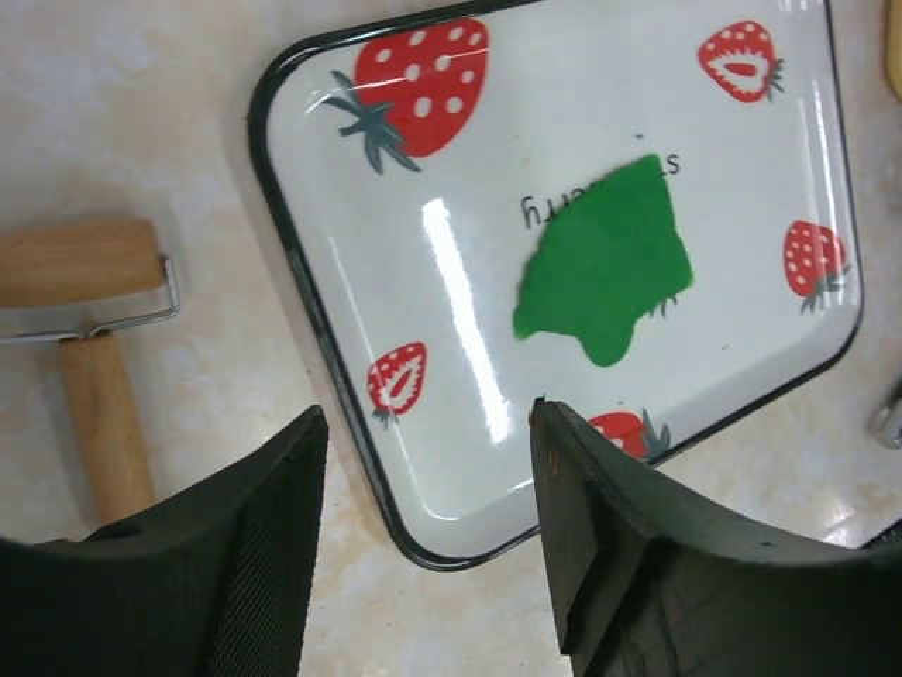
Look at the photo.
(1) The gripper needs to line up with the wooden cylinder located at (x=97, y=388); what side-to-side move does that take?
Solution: Roughly 131 mm to the left for the wooden cylinder located at (x=97, y=388).
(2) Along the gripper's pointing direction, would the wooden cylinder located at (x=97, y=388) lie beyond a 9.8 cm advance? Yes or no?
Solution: no
